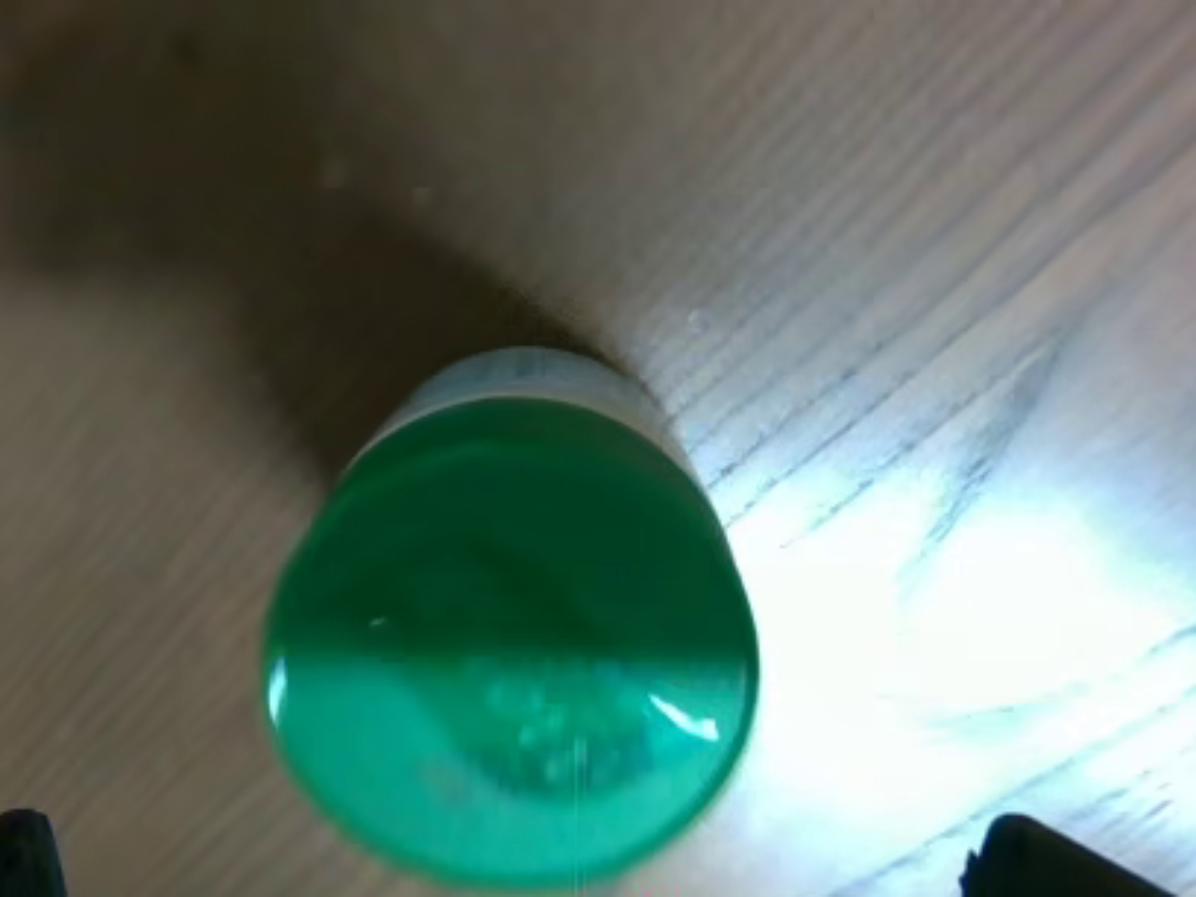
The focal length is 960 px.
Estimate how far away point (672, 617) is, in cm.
11.9
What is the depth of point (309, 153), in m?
0.183
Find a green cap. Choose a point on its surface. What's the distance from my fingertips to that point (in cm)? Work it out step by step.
Where the fingertips would meet: pixel (494, 865), depth ≈ 9.5 cm
Green cap: pixel (514, 690), depth ≈ 12.1 cm
Forward = object depth - fingertip depth = 12.1 - 9.5 = 2.6 cm
Right of the fingertips ≈ 0.2 cm
Down from the fingertips ≈ -1.3 cm
Total distance = sqrt(forward^2 + right^2 + down^2) = sqrt(2.6^2 + 0.2^2 + (-1.3)^2) = 2.9 cm
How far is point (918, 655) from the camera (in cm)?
20.8
